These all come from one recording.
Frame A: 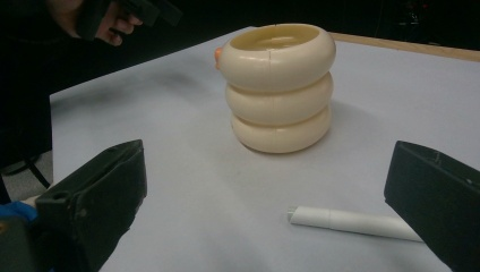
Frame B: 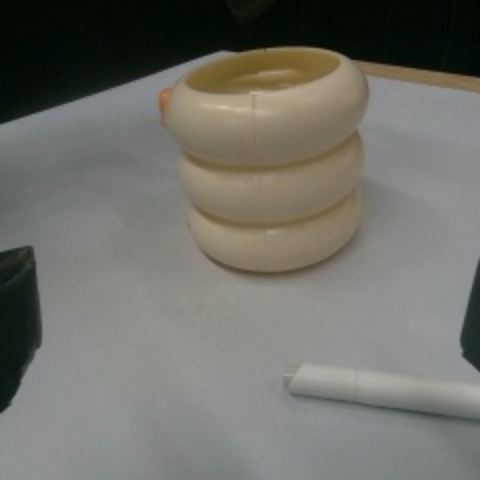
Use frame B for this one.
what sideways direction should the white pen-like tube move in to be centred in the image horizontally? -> left
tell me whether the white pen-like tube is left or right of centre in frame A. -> right
